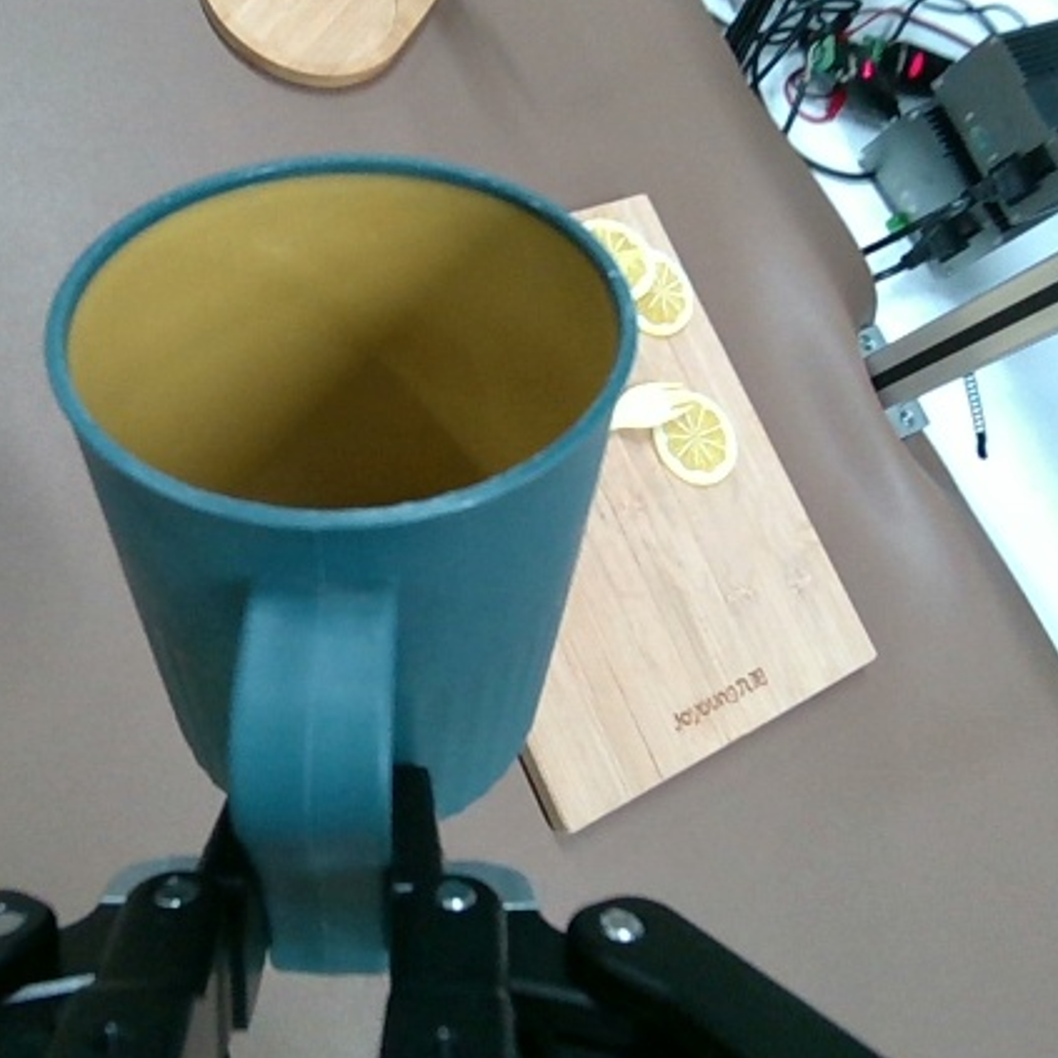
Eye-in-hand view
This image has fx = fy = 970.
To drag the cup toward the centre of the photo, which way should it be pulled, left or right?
Right

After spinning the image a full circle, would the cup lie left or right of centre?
Left

